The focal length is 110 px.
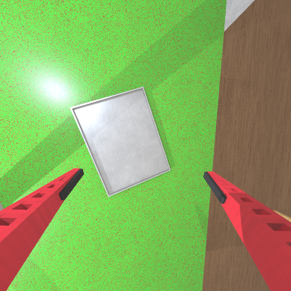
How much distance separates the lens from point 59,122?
32.0cm

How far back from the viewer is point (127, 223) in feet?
1.255

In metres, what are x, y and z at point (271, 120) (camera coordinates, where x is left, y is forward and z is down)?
(-1.714, 1.566, -0.337)

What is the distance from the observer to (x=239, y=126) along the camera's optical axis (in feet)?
4.824

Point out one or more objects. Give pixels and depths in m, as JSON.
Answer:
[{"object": "tray", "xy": [122, 139], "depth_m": 0.354}]

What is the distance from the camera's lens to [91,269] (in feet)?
1.215

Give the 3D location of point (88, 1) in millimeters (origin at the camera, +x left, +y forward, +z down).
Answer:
(155, 310, -390)

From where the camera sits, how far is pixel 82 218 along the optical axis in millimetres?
352

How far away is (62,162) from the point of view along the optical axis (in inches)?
12.96

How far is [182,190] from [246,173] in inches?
66.56

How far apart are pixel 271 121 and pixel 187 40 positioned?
6.524 feet

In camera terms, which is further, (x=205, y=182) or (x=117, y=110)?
(x=205, y=182)

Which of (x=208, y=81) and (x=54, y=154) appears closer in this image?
(x=54, y=154)

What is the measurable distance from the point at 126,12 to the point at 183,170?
0.515 metres

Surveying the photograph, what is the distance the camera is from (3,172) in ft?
0.995

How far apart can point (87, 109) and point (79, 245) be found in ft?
1.365

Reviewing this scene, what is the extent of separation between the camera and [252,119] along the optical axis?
1501mm

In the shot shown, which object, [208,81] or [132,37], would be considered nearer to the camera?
[132,37]
